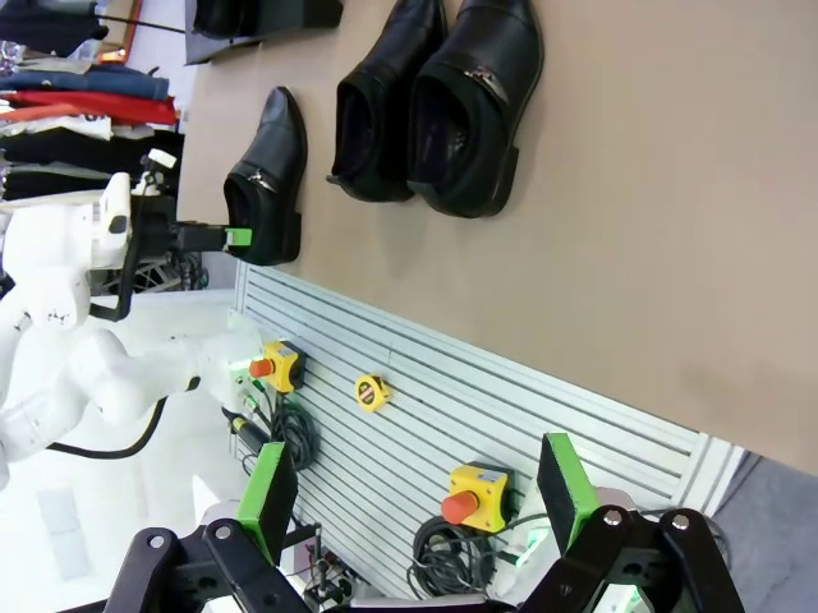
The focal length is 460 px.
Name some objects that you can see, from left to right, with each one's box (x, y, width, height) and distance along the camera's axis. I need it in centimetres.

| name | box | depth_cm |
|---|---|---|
| red garment | [0, 91, 176, 34] | 143.0 |
| blue jeans | [0, 65, 169, 36] | 138.5 |
| black garment | [0, 128, 184, 57] | 131.6 |
| red garment | [0, 103, 84, 18] | 117.1 |
| black garment | [3, 171, 104, 30] | 129.0 |
| black leather shoe | [224, 87, 84, 179] | 59.0 |
| black leather shoe | [327, 0, 119, 202] | 44.2 |
| yellow tape measure | [355, 374, 36, 38] | 76.4 |
| black leather shoe | [408, 0, 136, 218] | 35.8 |

